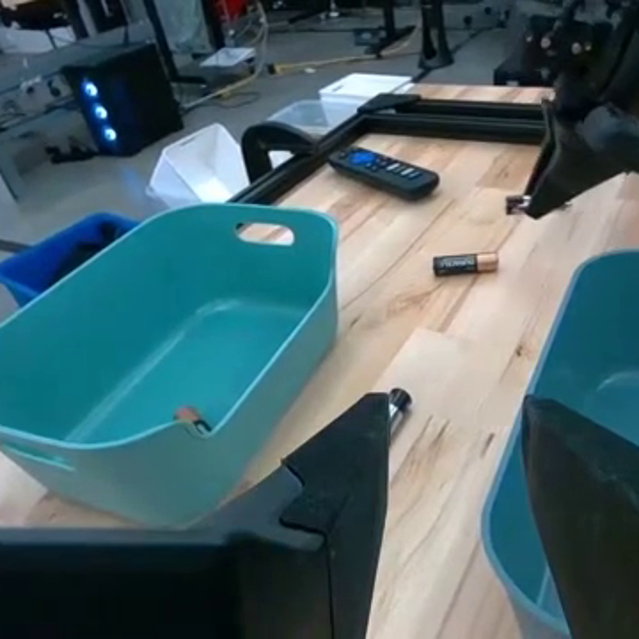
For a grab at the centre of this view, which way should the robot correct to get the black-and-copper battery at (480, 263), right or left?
Right.
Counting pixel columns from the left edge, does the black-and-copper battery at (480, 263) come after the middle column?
Yes.
